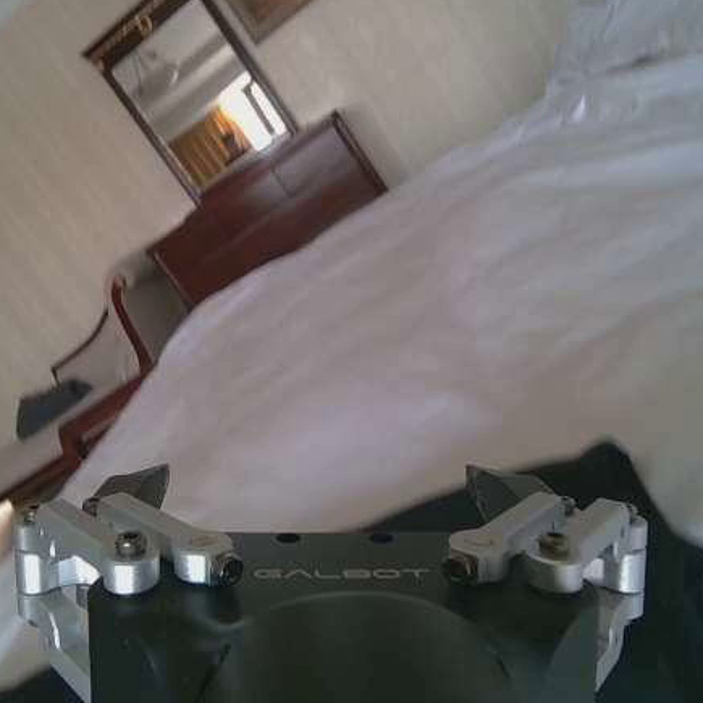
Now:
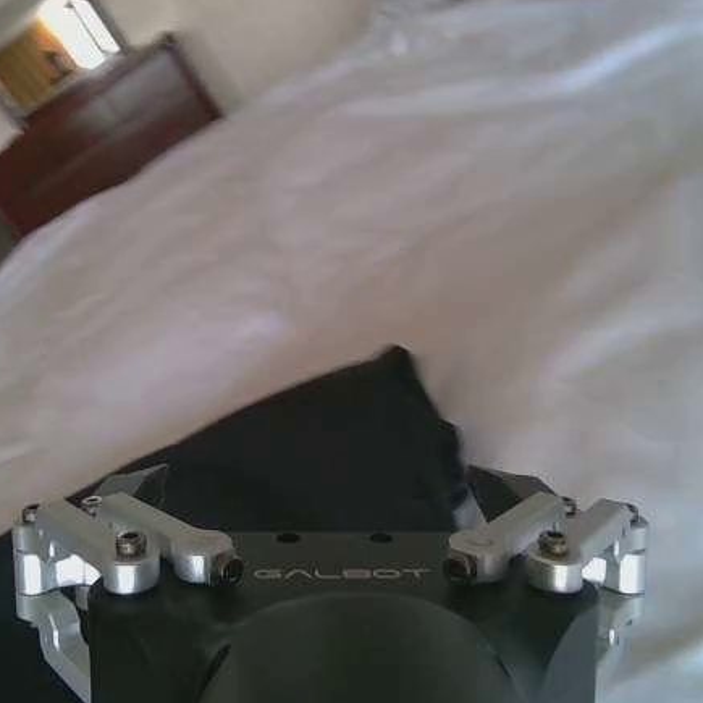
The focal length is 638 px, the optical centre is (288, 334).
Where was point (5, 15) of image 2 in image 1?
[190, 104]
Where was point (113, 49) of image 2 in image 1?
[283, 129]
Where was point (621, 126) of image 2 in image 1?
out of view
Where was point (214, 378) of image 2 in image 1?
[392, 460]
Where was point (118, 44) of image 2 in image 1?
[287, 125]
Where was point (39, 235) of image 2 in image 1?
[212, 302]
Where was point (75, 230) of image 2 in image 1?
[246, 299]
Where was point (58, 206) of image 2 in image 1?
[228, 274]
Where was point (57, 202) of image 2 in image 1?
[226, 271]
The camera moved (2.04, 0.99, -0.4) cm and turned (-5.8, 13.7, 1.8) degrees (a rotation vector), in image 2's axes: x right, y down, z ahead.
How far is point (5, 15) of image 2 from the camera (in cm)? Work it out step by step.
Match in image 1: (190, 104)
Lens distortion: small
With the camera's turn undone = (190, 104) rotated by (5.8, -13.7, -1.8) degrees = (7, 14)
Disparity in x = 7 - 5 = 2 px, too small to triangulate
Depth ~ 296.8 cm
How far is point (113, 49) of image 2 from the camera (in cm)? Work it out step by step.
Match in image 1: (283, 129)
Lens distortion: small
With the camera's turn undone = (283, 129) rotated by (5.8, -13.7, -1.8) degrees = (116, 49)
Disparity in x = 116 - 113 = 3 px, too small to triangulate
Depth ~ 307.9 cm
